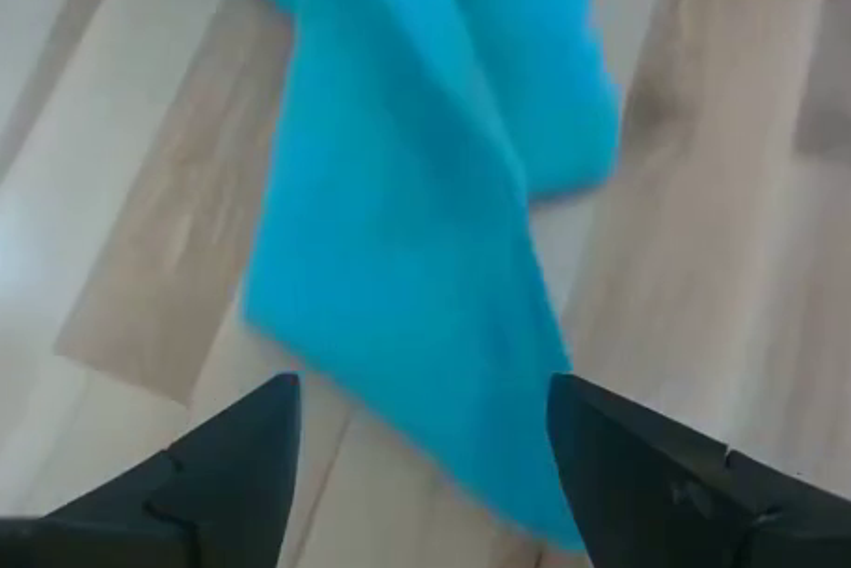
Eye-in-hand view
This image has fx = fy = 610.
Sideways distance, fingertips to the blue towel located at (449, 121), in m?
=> 0.013m right.
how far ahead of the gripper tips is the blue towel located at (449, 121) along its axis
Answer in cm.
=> Approx. 8.1cm.
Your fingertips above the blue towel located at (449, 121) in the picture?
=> No.
